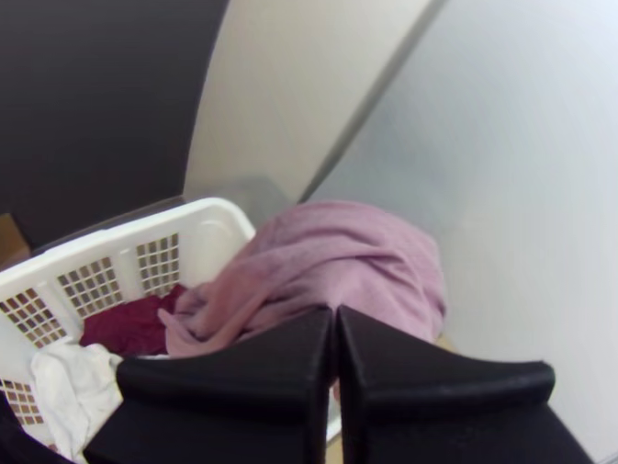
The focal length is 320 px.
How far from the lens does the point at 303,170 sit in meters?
0.710

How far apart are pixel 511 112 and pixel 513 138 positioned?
37 mm

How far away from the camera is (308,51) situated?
58.2cm

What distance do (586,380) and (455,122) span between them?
0.517 meters

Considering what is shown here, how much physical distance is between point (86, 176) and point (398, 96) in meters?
1.050

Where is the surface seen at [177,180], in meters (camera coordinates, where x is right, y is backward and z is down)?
(-0.564, -1.264, -0.218)

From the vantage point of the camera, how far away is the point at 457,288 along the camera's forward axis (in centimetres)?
51.0

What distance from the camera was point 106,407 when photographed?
404 mm

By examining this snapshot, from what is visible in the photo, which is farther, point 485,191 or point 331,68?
point 331,68

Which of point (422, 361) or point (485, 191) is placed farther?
point (485, 191)

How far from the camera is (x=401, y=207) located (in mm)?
547

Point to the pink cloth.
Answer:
[346,254]

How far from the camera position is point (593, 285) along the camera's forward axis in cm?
32.3

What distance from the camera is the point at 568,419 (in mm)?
383

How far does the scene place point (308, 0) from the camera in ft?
1.745

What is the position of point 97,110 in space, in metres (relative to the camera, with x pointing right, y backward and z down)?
(-0.653, -0.760, -0.366)

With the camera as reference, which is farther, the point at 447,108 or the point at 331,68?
the point at 331,68

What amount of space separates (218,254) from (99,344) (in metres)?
0.294
